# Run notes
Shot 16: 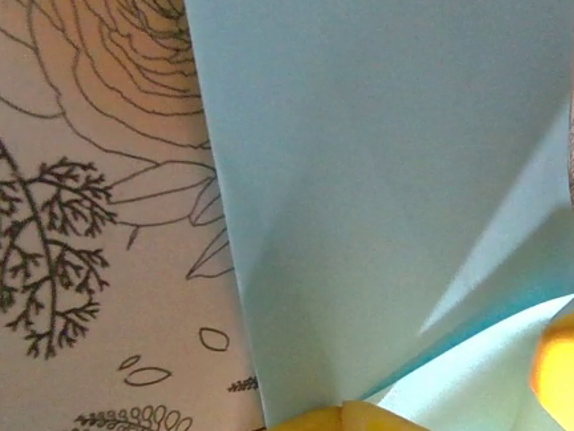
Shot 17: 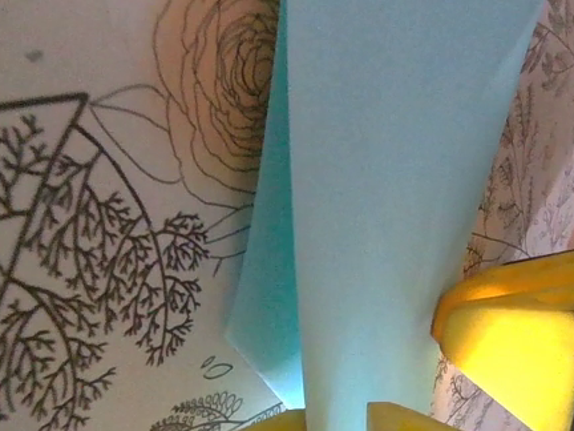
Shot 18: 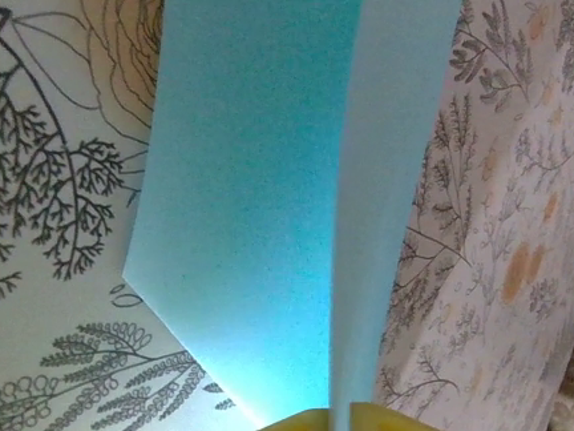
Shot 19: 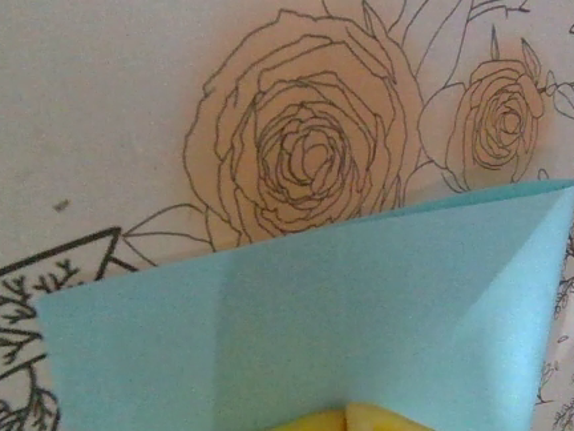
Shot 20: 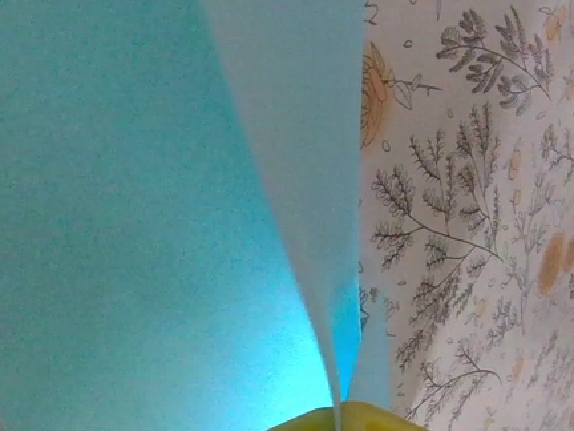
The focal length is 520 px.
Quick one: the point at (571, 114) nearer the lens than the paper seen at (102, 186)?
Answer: no
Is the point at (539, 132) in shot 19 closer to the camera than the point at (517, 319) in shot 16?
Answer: yes
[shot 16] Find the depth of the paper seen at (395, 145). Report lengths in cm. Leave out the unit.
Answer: 9
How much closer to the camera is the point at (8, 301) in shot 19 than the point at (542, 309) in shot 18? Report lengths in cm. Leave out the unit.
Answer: 32
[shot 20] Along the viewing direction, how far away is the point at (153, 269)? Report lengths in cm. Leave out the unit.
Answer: 10
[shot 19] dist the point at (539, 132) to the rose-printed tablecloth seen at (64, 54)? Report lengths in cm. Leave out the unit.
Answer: 9
